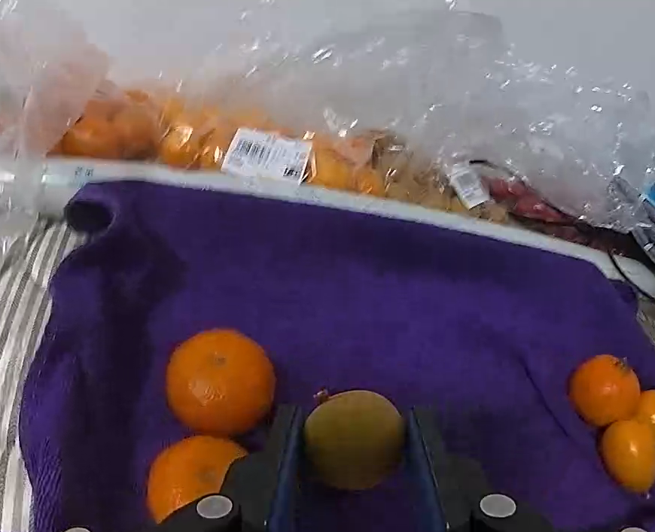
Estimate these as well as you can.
### the camera and the surface at [213, 498] more than 2 inches apart?
Options: Yes | No
Yes

### For this image, is the purple towel at [361, 291] less than 5.7 inches away from the camera?
Options: No | Yes
No

### between the green-brown kiwi at [354, 438] and the surface at [56, 45] which is further from camera
Options: the green-brown kiwi at [354, 438] | the surface at [56, 45]
the surface at [56, 45]

### The surface at [363, 138] is how far from the camera?
Options: 32.9 inches | 13.9 inches | 50.6 inches | 21.4 inches
13.9 inches

### Pick the farther one: the surface at [96, 30] or the surface at [564, 81].
Options: the surface at [564, 81] | the surface at [96, 30]
the surface at [564, 81]

### What's the depth to the surface at [98, 216]?
Options: 3.1 inches | 7.4 inches | 4.8 inches
7.4 inches

### camera to the surface at [497, 17] distance pls
Options: 8.0 inches | 15.1 inches
15.1 inches

### How long would a straight line from the green-brown kiwi at [354, 438] to the purple towel at [361, 291] be?
Options: 6.3 inches | 9.2 inches
6.3 inches

